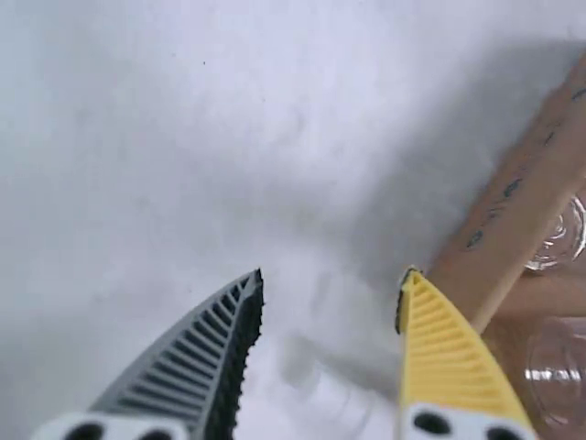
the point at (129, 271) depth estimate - 0.157 m
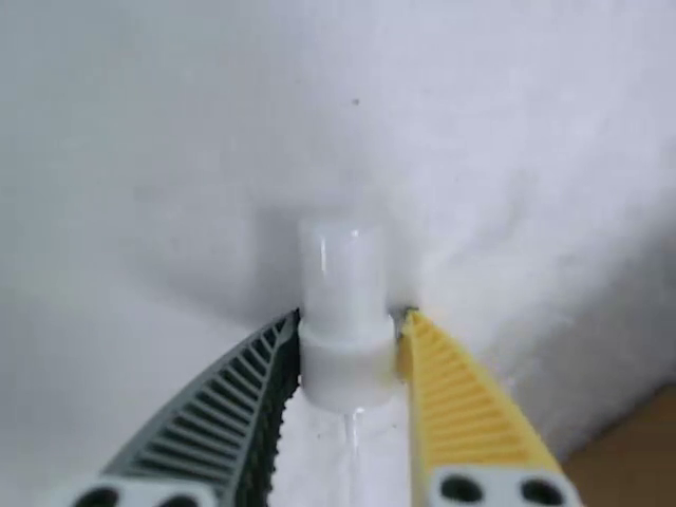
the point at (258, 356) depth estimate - 0.108 m
